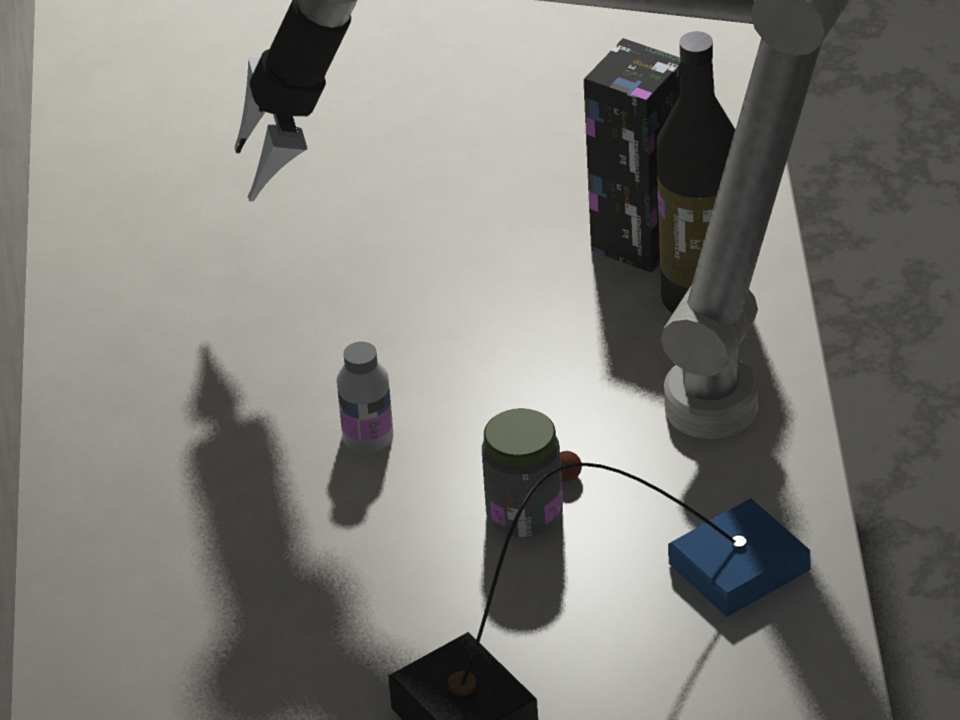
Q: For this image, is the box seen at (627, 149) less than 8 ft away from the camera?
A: No.
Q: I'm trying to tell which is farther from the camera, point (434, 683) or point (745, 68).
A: Point (745, 68).
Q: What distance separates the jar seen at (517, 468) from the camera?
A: 11.5 ft.
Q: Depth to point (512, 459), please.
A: 11.5 ft.
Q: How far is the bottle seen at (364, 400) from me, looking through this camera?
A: 11.9 ft.
